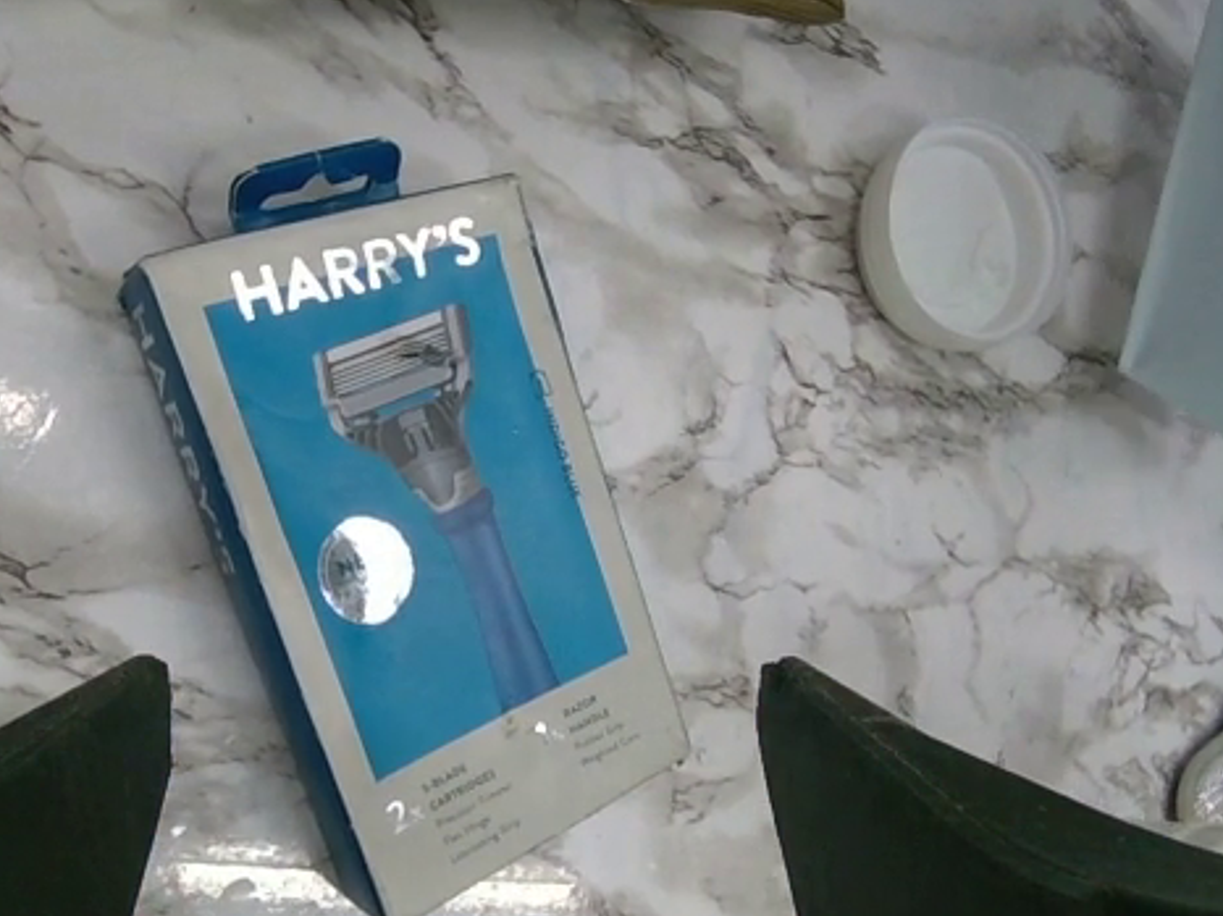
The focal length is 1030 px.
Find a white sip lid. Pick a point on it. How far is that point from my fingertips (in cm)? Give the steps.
Where the fingertips would meet: at (464, 683), depth ≈ 14.9 cm
White sip lid: at (964, 250), depth ≈ 41.8 cm
Ahead = object depth − fingertip depth = 41.8 − 14.9 = 26.9 cm
Right of the fingertips ≈ 19.3 cm
Down from the fingertips ≈ -14.3 cm
Straight-line distance = √(ahead² + right² + down²) = √(26.9² + 19.3² + (-14.3)²) = 36.1 cm
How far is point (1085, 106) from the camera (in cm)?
49.2
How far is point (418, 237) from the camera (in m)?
0.287
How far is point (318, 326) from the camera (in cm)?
27.3
